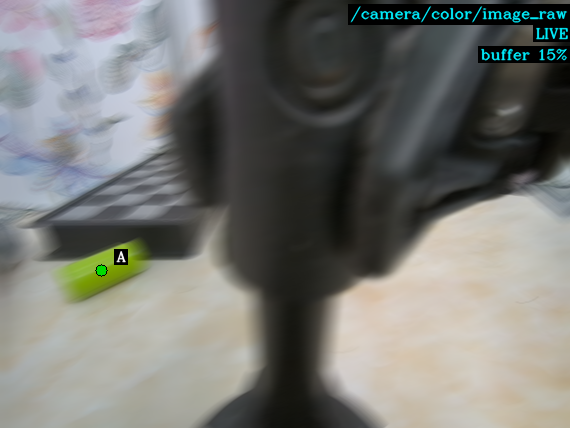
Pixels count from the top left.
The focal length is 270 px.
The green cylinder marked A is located 21.4 cm from the end effector's fingertips.
